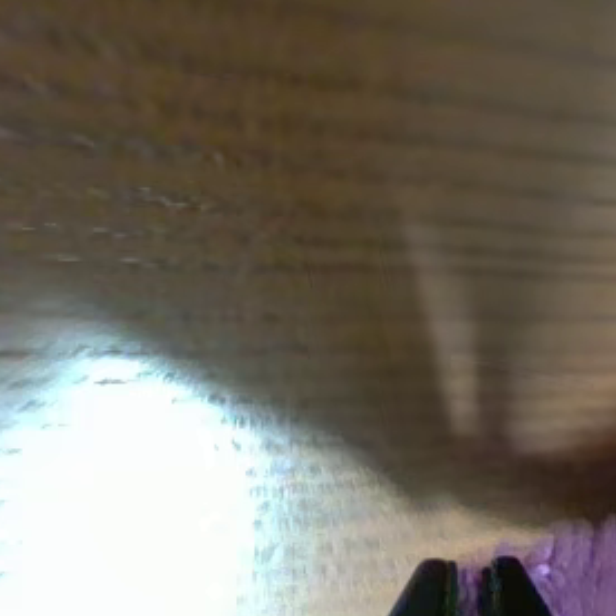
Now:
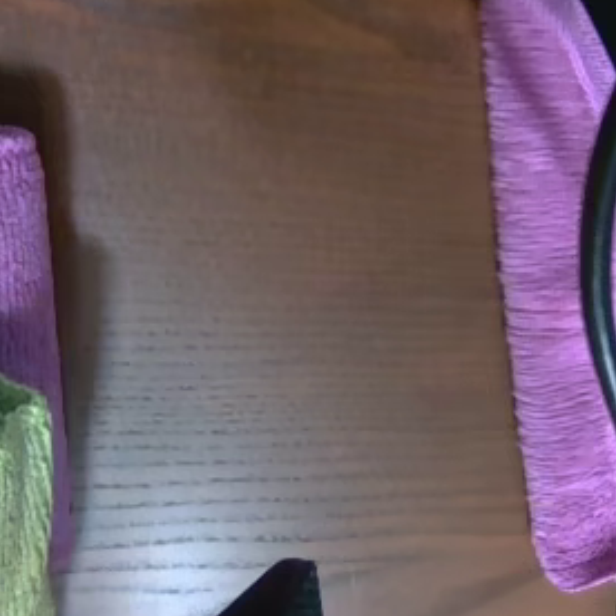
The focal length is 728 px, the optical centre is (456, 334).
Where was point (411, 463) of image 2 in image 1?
out of view
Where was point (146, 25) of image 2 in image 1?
out of view
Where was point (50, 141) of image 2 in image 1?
out of view
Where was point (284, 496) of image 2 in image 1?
out of view
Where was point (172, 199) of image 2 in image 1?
out of view
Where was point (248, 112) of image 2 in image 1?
out of view
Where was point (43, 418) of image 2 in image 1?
out of view
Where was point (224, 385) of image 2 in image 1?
out of view
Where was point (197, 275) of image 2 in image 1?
out of view
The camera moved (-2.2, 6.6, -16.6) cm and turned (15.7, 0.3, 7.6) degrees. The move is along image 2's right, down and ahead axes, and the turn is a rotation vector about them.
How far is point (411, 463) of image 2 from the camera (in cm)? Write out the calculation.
Same point in image 1: out of view, so can't triangulate
Estimated depth ~ 26.5 cm
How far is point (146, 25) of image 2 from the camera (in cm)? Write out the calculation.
Same point in image 1: out of view, so can't triangulate
Estimated depth ~ 19.2 cm
